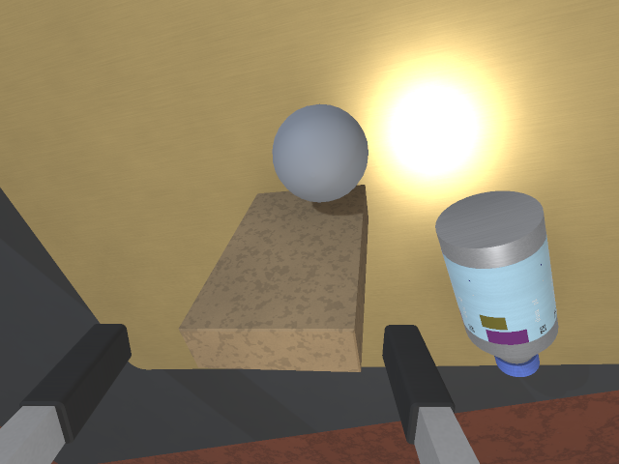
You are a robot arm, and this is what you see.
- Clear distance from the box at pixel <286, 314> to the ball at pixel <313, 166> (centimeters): 0.7
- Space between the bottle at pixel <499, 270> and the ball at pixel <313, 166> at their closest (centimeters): 5.9
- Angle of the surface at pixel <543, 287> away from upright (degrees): 48
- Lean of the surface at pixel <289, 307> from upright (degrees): 0
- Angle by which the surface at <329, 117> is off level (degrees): 69
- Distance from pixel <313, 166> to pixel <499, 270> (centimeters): 11.9
